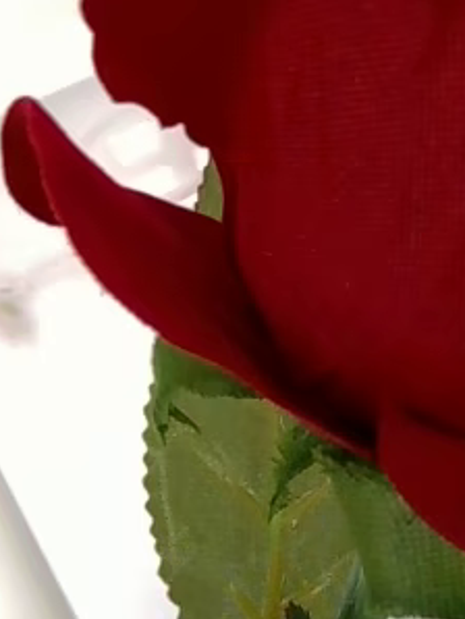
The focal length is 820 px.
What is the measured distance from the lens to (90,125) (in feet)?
1.040

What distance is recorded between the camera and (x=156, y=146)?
1.015 ft

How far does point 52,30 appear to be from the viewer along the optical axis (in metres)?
0.330

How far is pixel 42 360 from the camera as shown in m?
0.306

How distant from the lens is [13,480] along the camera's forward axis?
0.278 m
